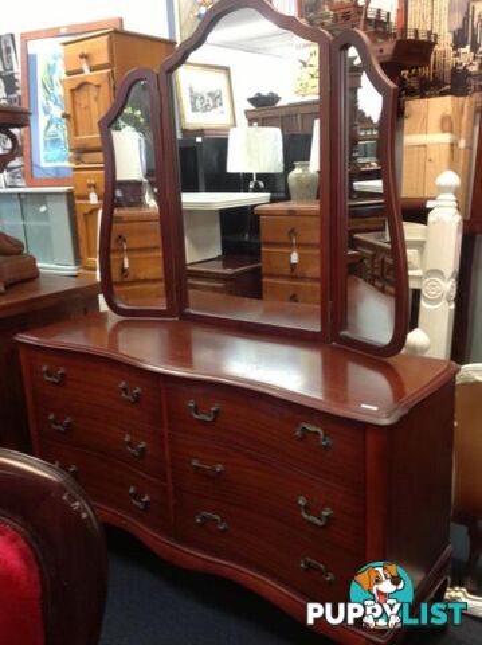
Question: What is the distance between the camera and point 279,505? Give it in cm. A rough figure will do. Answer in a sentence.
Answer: Relative to the camera, point 279,505 sits at a depth of 243 cm.

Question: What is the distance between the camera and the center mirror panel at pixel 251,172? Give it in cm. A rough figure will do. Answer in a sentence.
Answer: Relative to the camera, the center mirror panel at pixel 251,172 sits at a depth of 274 cm.

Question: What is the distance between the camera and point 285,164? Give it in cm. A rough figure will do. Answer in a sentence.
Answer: Relative to the camera, point 285,164 sits at a depth of 266 cm.

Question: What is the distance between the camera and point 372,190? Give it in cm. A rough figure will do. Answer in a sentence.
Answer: Relative to the camera, point 372,190 sits at a depth of 246 cm.

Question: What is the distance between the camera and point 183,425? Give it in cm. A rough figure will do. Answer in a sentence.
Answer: Relative to the camera, point 183,425 sits at a depth of 258 cm.

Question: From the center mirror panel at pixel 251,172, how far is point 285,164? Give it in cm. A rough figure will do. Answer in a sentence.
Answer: Taking depth into account, the center mirror panel at pixel 251,172 and point 285,164 are 12 cm apart.

